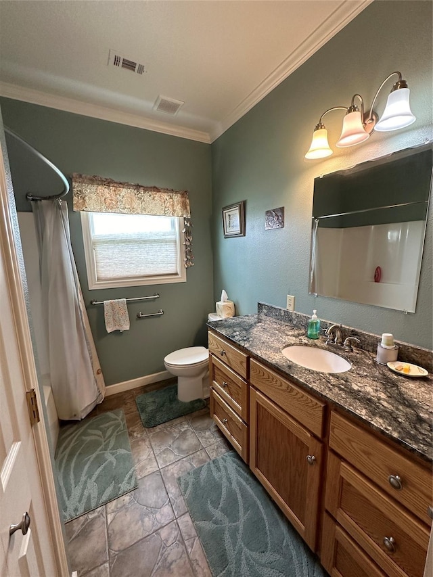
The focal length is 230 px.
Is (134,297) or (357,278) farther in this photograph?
(134,297)

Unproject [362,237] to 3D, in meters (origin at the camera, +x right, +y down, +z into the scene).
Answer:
(0.83, -0.29, 1.32)

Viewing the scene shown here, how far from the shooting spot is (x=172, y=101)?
193 centimetres

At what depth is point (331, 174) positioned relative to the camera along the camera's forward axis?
1.40 metres

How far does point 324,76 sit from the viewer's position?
137cm

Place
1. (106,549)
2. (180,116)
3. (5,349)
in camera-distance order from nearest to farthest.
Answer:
(5,349), (106,549), (180,116)

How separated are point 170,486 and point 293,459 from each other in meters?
0.87

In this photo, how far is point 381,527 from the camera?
78 centimetres

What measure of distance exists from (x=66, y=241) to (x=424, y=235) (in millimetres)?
2353

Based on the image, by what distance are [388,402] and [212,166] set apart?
8.42 ft

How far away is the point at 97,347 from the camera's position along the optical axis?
2285 millimetres

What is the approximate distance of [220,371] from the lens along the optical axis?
1698 mm

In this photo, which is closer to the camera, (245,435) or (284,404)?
(284,404)

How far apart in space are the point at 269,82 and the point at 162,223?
58.3 inches

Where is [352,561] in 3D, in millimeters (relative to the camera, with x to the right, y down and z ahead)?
(525, 1058, 895)

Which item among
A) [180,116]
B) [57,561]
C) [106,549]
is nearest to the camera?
[57,561]

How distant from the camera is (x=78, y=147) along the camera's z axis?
2.01 meters

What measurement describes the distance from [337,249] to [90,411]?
8.14ft

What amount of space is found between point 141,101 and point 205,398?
2745 millimetres

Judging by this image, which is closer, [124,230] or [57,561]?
[57,561]

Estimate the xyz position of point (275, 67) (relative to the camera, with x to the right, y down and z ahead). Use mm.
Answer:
(404, -1522, 1595)

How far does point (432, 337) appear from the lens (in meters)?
1.05

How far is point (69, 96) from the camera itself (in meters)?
1.86
